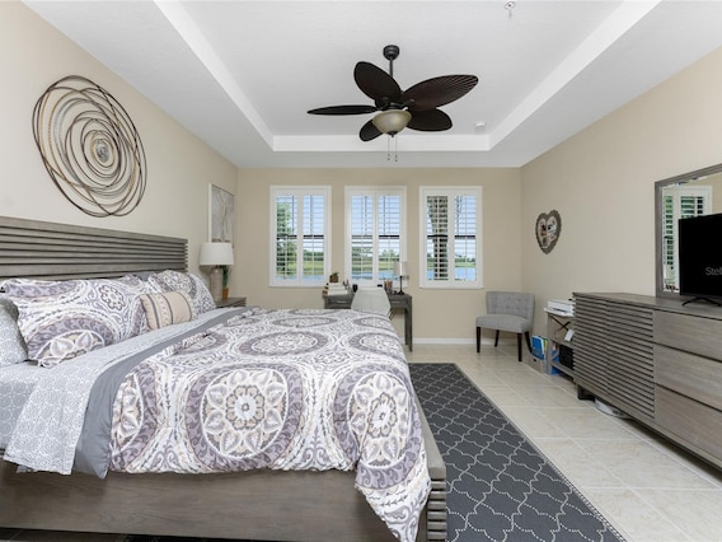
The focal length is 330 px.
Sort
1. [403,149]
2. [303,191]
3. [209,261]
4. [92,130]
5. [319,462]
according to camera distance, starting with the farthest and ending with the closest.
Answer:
1. [303,191]
2. [403,149]
3. [209,261]
4. [92,130]
5. [319,462]

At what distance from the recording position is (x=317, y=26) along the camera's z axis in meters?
2.30

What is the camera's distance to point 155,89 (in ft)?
8.87

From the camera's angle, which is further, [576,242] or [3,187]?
[576,242]

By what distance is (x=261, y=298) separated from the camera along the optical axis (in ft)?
17.0

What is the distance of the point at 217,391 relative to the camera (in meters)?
1.32

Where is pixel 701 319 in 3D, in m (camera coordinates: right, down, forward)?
(1.96, 0.28, 2.04)

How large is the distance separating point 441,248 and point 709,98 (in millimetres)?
3177

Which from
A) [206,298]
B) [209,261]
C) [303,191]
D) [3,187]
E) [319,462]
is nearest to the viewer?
[319,462]

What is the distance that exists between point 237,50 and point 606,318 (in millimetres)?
3630

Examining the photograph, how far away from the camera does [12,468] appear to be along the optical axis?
4.36 feet

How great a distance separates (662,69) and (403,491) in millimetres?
3405

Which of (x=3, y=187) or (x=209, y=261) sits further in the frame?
(x=209, y=261)

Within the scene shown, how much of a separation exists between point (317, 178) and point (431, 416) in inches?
148

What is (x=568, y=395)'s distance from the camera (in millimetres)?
3266

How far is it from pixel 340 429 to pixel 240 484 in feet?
1.54

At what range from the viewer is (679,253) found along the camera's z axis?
2578mm

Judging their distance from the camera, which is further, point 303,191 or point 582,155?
point 303,191

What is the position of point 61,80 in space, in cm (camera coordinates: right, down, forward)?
(-190, -120, 202)

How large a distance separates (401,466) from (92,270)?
228 cm

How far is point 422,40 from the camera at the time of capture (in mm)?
2521

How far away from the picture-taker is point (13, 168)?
1.73 m

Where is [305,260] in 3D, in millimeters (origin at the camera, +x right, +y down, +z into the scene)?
(-884, -170, 5199)
